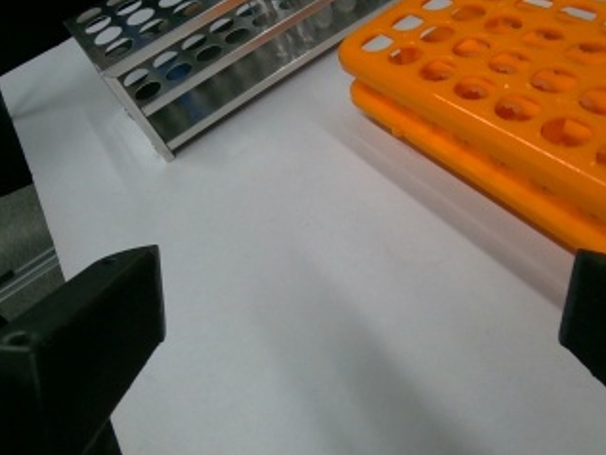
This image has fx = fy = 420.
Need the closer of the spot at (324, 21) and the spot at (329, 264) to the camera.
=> The spot at (329, 264).
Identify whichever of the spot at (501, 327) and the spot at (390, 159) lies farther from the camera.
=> The spot at (390, 159).
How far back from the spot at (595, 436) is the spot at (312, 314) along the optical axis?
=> 5.8 centimeters.
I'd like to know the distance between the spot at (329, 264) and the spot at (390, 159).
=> 7.4 centimeters.
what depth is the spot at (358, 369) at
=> 17.3 centimeters.
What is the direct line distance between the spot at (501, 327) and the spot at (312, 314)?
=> 8.2 centimeters.
